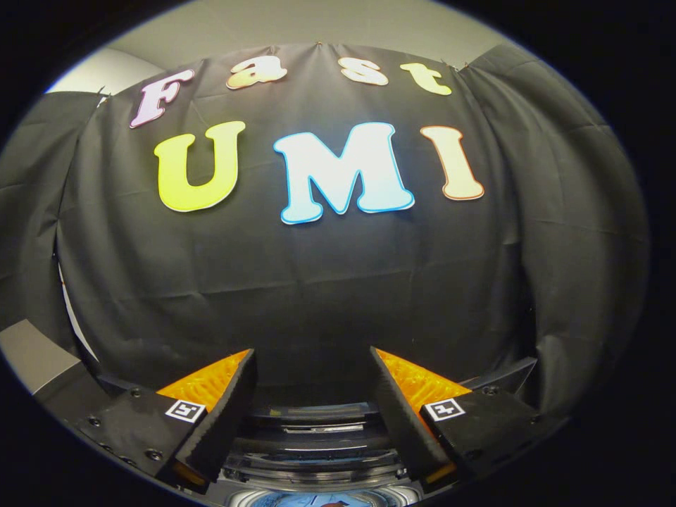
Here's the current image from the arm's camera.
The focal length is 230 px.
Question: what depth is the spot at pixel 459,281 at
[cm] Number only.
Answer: 61.1

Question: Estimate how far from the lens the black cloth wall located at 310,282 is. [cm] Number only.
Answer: 58.3

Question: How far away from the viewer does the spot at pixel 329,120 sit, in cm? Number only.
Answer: 57.0

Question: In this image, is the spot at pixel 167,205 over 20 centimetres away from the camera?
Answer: Yep.

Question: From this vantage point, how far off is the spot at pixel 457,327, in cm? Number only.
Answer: 62.4

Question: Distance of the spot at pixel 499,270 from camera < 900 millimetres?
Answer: Yep.

